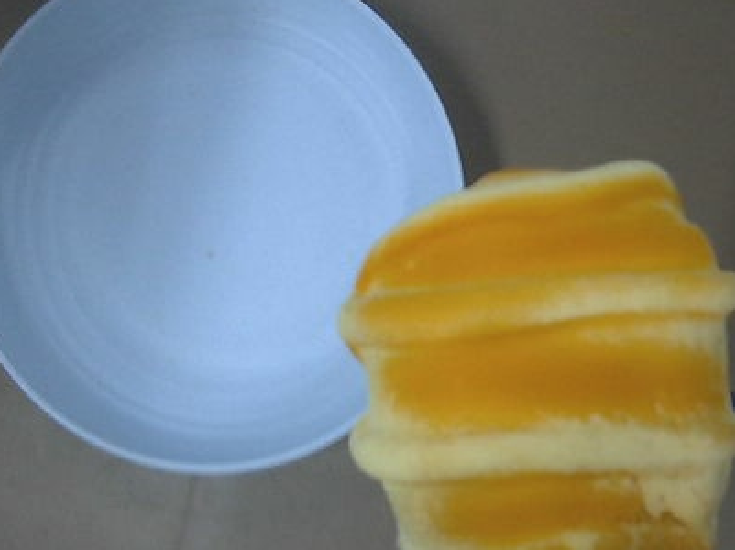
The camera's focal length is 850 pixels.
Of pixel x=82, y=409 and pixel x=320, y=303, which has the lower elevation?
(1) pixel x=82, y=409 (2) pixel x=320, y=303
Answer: 2
